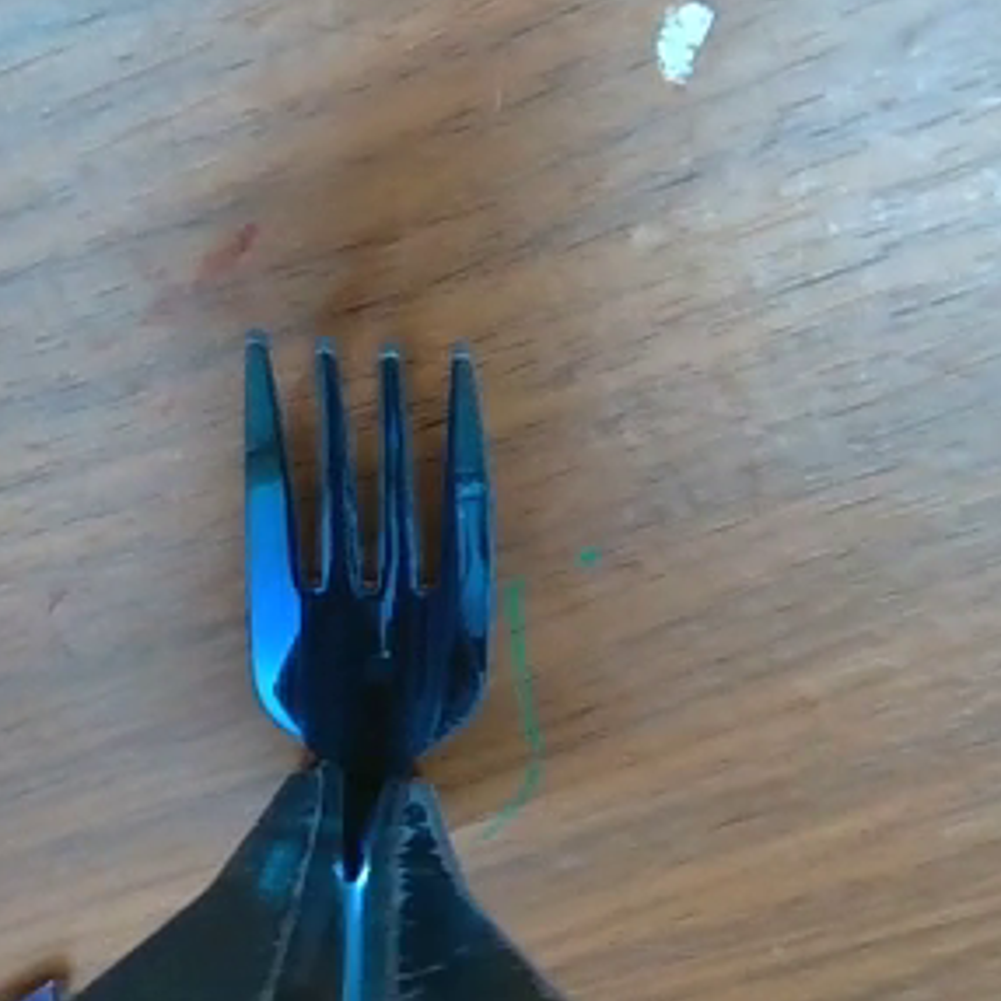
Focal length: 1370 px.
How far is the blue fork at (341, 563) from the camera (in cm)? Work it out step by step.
Actual size ≈ 2.3 cm
Endpoints: (250, 563), (491, 563)
Size in the image = 491 - 250 = 241 px
Distance = focal length · actual size / size in the image = 1370 · 2.3 / 241 = 13.1 cm
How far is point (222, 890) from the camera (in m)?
0.10
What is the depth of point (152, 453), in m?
0.13
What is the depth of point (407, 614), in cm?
13.0
